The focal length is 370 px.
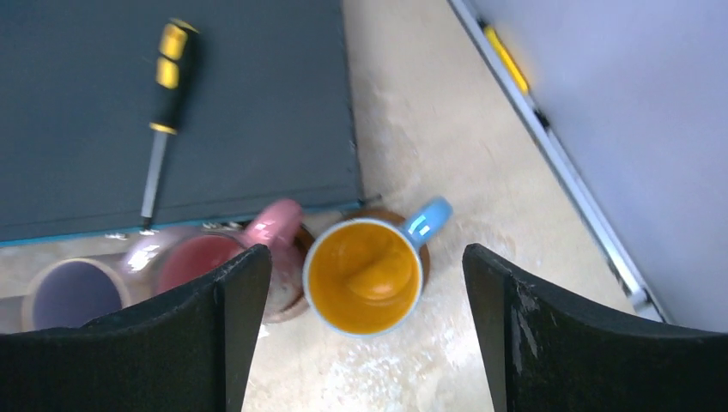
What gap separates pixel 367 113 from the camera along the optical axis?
0.395 metres

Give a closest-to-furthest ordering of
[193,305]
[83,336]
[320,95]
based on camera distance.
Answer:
1. [83,336]
2. [193,305]
3. [320,95]

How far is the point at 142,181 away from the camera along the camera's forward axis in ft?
1.208

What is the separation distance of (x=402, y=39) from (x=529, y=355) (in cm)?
37.5

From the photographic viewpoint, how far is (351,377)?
38.7 centimetres

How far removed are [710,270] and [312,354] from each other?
14.64 inches

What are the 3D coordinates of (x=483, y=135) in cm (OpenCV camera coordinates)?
(11.6, -7.9, 38.3)

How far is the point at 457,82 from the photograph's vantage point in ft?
1.270

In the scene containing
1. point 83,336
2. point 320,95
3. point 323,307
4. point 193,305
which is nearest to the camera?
point 83,336

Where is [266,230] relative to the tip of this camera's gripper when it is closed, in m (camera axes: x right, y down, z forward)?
(-0.076, -0.002, 0.129)

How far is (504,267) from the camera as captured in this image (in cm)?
11.2

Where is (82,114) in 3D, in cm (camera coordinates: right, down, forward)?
(-29.5, -10.0, 37.6)

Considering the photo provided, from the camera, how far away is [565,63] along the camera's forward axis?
337mm

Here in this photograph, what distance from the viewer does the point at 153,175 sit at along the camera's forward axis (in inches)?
14.33

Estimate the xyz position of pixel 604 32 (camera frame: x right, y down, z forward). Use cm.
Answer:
(17.5, -13.5, 27.6)

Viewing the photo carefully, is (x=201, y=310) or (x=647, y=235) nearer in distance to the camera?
(x=201, y=310)

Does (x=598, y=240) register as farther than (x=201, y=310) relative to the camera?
Yes

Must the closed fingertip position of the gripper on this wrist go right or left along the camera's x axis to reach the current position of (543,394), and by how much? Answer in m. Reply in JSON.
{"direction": "right", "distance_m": 0.040}

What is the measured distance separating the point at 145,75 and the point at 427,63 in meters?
0.287

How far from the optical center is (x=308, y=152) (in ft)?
1.164

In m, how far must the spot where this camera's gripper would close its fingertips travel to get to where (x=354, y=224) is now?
0.124

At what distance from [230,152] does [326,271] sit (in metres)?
0.156

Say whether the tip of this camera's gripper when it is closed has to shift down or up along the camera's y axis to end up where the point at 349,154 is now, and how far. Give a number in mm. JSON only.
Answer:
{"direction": "up", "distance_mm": 69}

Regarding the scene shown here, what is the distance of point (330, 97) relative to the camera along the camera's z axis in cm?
35.5

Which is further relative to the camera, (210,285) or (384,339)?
(384,339)

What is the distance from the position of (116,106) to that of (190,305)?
15.05 inches

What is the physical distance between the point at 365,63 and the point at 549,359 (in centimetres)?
37.3
